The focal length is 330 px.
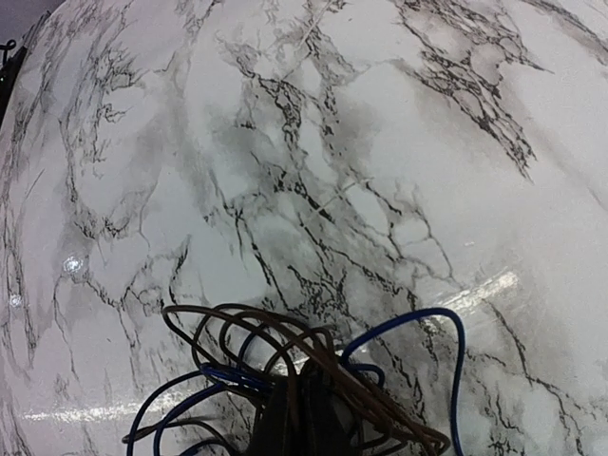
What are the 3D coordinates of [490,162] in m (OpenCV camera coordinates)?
(0.070, -0.022, 0.102)

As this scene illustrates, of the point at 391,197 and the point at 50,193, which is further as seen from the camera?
the point at 50,193

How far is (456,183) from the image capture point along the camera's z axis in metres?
0.104

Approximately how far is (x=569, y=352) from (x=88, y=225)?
8.64 inches

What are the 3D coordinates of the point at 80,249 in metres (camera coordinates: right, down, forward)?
(-0.116, 0.013, 0.150)

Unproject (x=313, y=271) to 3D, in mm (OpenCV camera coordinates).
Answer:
(6, 15, 110)

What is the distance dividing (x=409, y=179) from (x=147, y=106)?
0.477 feet

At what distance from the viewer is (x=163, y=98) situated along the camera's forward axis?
163 millimetres

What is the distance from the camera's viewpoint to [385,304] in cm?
10.0

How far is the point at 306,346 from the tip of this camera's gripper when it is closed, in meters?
0.015

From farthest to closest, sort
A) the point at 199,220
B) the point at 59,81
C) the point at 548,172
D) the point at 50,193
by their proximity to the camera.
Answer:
the point at 59,81 → the point at 50,193 → the point at 199,220 → the point at 548,172

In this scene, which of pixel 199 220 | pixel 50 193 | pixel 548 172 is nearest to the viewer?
pixel 548 172

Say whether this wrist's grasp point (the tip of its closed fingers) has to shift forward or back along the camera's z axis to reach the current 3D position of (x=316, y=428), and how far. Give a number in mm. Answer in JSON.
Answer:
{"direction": "back", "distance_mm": 28}

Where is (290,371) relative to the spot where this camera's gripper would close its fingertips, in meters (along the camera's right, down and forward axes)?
(-0.003, -0.005, 0.005)

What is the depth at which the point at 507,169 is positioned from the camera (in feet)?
0.326

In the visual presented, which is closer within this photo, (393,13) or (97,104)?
(393,13)

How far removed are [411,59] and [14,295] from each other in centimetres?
27.5

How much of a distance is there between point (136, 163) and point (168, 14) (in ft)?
0.440

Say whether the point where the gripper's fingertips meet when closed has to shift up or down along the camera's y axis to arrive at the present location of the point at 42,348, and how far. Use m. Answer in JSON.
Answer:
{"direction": "down", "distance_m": 0.019}

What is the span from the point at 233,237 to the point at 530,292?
10.8 centimetres

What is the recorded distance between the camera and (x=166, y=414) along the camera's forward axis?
110 mm

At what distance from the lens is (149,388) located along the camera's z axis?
0.378ft

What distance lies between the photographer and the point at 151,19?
0.204 metres

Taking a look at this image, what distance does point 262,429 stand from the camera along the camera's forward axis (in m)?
0.065

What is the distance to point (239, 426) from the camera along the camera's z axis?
101 millimetres

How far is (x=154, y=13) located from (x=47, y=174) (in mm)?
148
